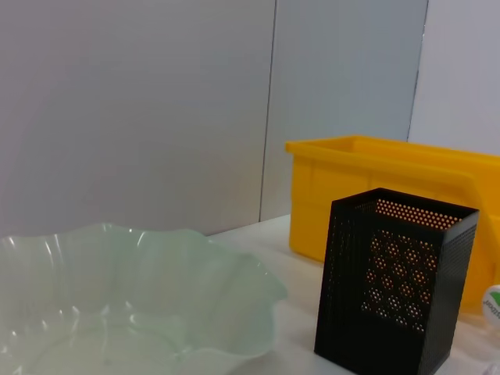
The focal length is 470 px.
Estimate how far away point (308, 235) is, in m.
0.501
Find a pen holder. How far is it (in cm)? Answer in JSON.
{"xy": [395, 290], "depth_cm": 28.7}
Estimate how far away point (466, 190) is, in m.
0.374
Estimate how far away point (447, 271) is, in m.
0.283
